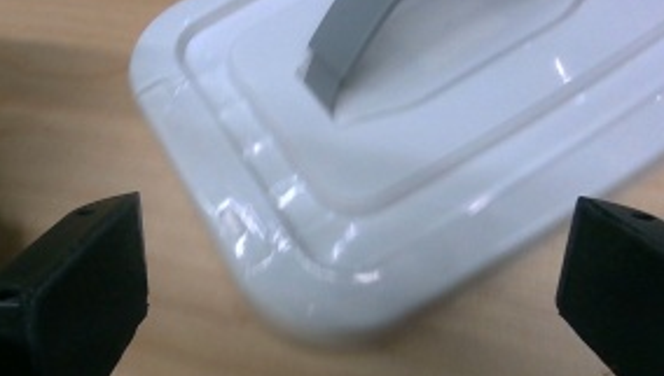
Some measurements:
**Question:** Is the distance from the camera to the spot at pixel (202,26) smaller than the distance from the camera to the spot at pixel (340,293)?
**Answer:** no

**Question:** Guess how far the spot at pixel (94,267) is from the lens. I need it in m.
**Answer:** 0.075 m

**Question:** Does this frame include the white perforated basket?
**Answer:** no

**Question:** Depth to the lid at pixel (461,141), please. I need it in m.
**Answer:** 0.180 m

